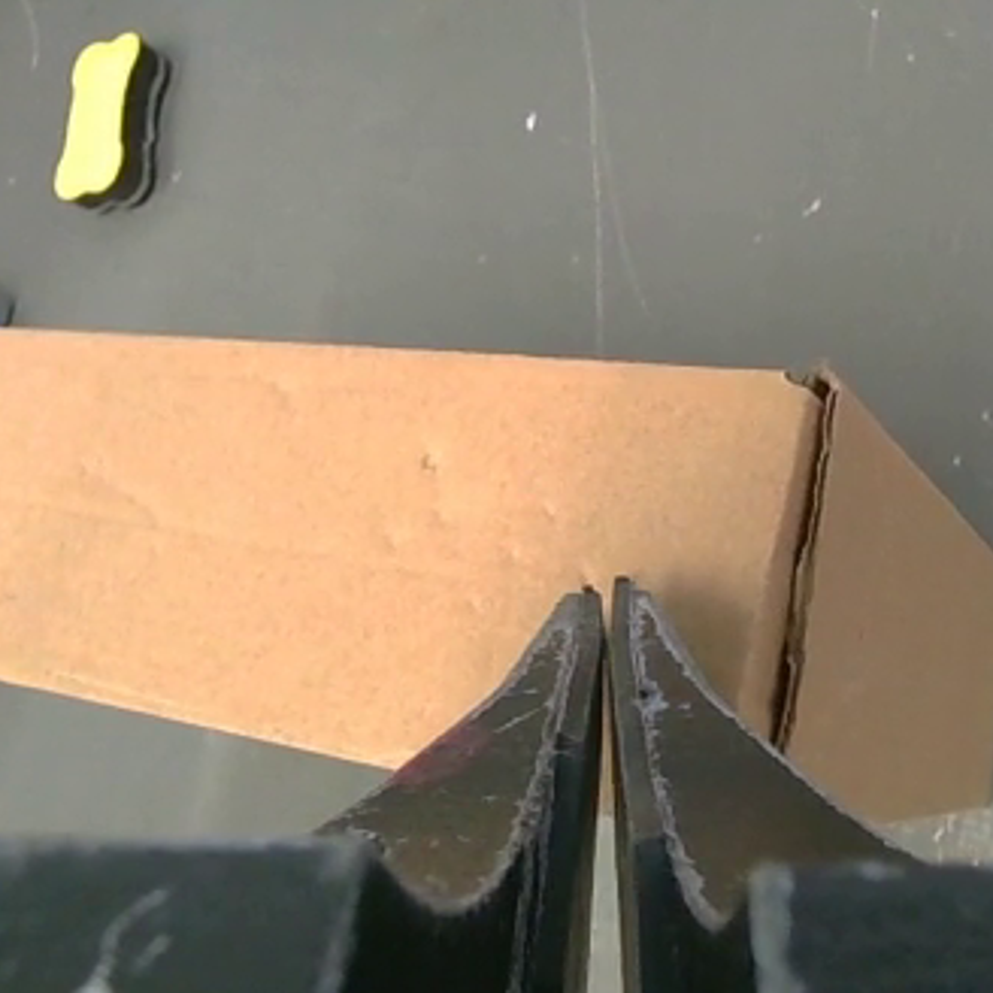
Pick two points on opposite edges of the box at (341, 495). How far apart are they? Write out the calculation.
Physical size ≈ 6.3 cm
Endpoints: (314, 748), (357, 348)
Size in the image = √((357 − 314)² + (748 − 348)²) = 402 px
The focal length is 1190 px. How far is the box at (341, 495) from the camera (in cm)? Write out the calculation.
Distance from the camera = focal length × physical size / size in the image = 1190 × 6.3 / 402 = 18.6 cm
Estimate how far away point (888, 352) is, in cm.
34.3
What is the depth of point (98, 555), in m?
0.19
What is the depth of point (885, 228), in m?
0.35
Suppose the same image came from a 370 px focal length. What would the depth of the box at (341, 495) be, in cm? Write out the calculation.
Distance from the camera = focal length × physical size / size in the image = 370 × 6.3 / 402 = 5.8 cm
